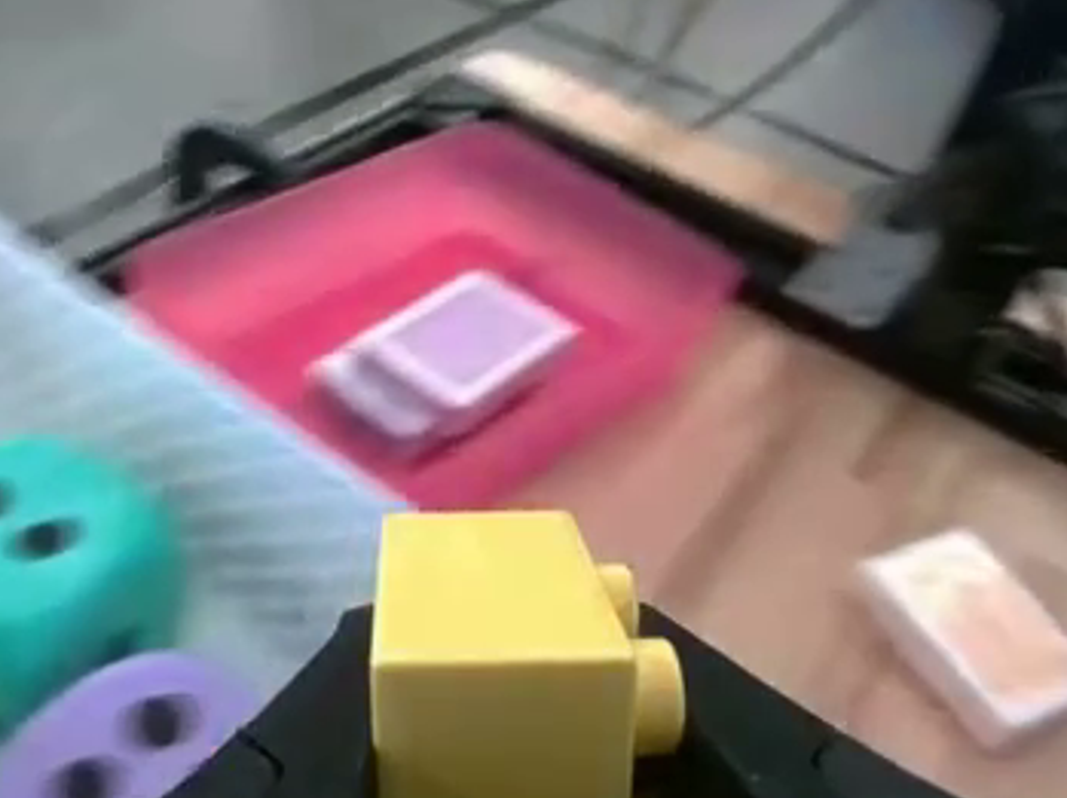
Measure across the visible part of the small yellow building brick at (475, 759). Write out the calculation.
True size ≈ 2.0 cm
Edge pixels: (374, 759), (637, 759)
Apparent size = 637 − 374 = 263 px
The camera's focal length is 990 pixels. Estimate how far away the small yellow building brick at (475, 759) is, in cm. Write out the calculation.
Distance = focal length × true size ÷ apparent size = 990 × 2.0 ÷ 263 = 7.5 cm
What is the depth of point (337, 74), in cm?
261.9
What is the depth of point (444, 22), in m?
2.92
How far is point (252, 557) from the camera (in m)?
0.36
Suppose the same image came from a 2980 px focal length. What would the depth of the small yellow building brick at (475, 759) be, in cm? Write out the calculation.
Distance = focal length × true size ÷ apparent size = 2980 × 2.0 ÷ 263 = 22.7 cm
